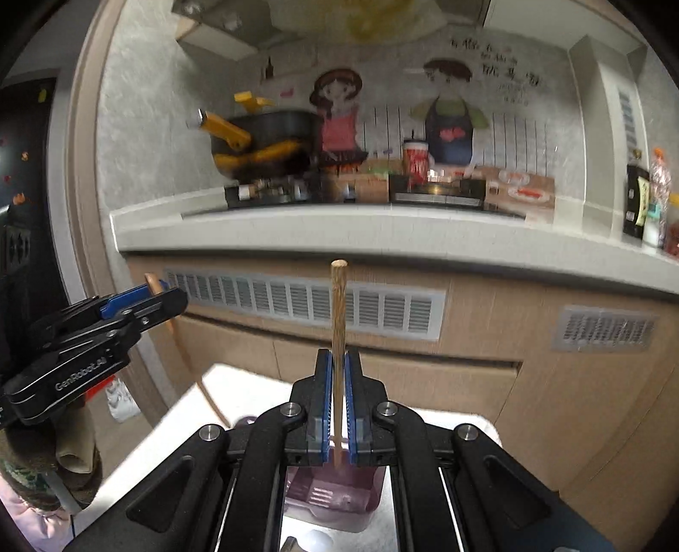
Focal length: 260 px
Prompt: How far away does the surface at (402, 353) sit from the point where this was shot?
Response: Roughly 16.1 inches from the viewpoint.

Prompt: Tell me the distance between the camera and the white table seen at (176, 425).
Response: It's 14.0 inches away.

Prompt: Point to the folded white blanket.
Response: No folded white blanket in view, so I can't say.

